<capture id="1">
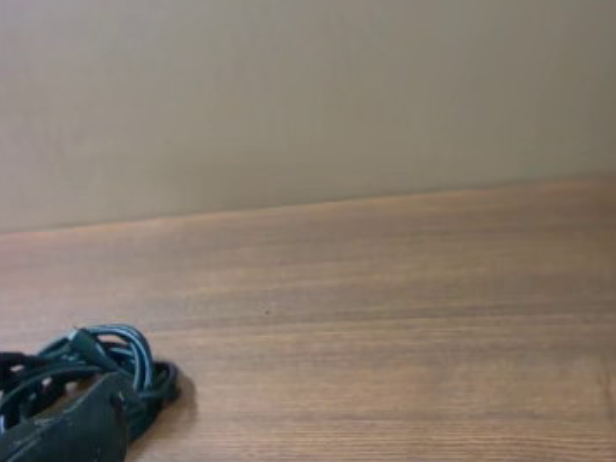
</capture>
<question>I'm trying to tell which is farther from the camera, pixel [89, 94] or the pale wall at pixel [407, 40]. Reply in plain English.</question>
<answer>Pixel [89, 94] is the farther one.</answer>
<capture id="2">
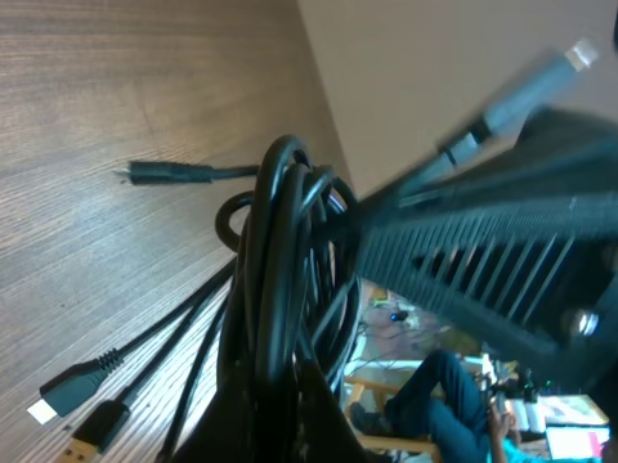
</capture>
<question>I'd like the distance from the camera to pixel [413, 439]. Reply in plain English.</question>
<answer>It's 168.1 cm away.</answer>
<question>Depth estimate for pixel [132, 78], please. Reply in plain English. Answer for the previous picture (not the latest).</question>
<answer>Depth: 65.4 cm.</answer>
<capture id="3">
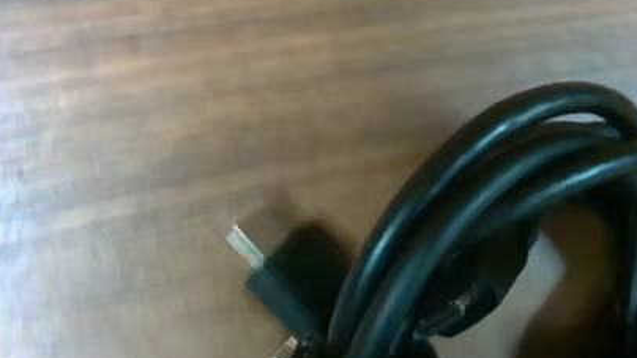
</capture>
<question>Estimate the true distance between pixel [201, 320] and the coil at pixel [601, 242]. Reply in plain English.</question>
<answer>Looks like 10.7 cm.</answer>
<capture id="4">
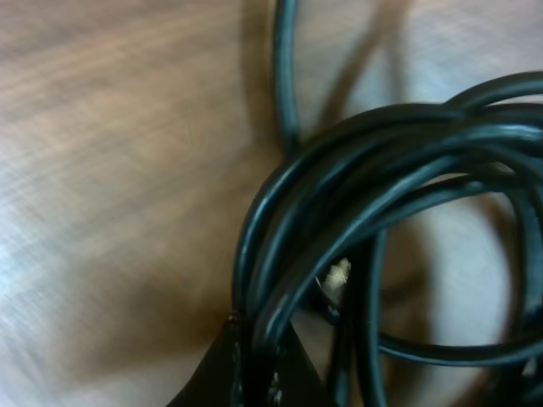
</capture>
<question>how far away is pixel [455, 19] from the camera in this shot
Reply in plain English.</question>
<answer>12.1 cm, roughly.</answer>
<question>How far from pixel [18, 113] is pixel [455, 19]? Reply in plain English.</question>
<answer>Around 13.1 cm.</answer>
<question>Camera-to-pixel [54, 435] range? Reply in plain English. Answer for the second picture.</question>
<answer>About 29.1 cm from the camera.</answer>
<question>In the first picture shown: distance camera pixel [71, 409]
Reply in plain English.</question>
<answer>Somewhere near 8.7 cm.</answer>
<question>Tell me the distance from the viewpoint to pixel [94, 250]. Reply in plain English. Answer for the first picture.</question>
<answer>Pixel [94, 250] sits about 68.9 cm away.</answer>
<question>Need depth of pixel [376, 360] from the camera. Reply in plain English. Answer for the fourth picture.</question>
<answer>10.2 cm or so.</answer>
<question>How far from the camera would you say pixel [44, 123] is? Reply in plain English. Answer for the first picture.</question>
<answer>Roughly 71.0 cm.</answer>
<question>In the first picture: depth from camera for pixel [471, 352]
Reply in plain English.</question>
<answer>37.7 cm or so.</answer>
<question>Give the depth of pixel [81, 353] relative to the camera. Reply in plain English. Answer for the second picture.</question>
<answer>Estimated at 31.8 cm.</answer>
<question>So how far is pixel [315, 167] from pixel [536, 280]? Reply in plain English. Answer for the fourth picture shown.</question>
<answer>Best guess: 8.9 cm.</answer>
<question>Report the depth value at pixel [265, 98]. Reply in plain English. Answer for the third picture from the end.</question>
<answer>62.1 cm.</answer>
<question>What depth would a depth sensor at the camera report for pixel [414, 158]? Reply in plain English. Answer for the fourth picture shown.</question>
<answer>Around 9.1 cm.</answer>
